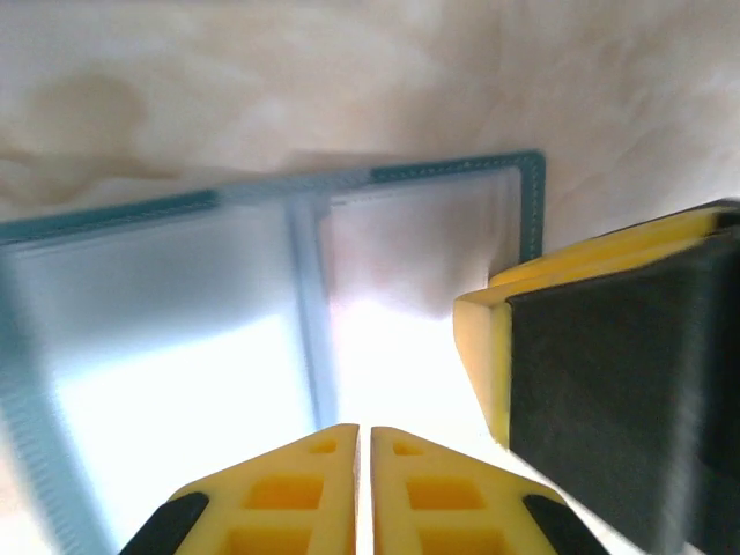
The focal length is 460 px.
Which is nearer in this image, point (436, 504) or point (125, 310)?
point (436, 504)

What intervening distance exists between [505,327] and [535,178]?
0.233ft

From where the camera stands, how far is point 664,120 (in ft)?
0.51

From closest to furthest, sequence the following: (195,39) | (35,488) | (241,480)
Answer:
(241,480) → (195,39) → (35,488)

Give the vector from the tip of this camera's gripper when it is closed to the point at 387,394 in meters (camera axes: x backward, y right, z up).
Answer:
(-0.061, 0.008, -0.004)

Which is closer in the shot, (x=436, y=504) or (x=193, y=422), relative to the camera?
(x=436, y=504)

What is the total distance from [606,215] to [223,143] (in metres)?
0.13

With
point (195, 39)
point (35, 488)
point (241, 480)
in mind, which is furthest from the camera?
point (35, 488)

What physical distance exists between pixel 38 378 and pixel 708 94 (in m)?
0.23

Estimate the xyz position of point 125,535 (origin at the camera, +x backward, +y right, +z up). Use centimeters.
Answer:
(-14.6, -7.7, -8.3)

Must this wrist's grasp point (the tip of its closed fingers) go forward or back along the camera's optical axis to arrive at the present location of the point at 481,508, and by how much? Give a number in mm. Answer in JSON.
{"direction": "back", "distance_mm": 30}

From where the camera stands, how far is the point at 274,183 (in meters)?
0.12

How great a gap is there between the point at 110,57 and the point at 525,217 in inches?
4.91

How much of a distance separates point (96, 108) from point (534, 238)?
0.13m

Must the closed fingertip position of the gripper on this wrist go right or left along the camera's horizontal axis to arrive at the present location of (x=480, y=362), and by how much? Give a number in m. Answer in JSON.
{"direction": "right", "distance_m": 0.028}

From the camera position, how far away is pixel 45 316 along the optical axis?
0.12 meters

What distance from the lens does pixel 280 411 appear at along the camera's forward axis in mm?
145

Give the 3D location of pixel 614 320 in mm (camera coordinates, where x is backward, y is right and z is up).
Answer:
(-79, 44, -7)

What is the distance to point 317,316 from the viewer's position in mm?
137

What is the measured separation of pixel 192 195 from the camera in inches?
4.62

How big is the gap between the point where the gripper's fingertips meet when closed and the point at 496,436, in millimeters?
32

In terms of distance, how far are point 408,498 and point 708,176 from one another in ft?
0.58

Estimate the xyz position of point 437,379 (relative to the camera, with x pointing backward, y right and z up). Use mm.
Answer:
(-159, 26, -34)

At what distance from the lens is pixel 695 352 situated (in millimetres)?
72

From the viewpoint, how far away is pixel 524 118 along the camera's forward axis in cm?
13.8

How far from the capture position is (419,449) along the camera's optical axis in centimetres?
7.9

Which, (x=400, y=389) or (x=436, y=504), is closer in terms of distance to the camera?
(x=436, y=504)
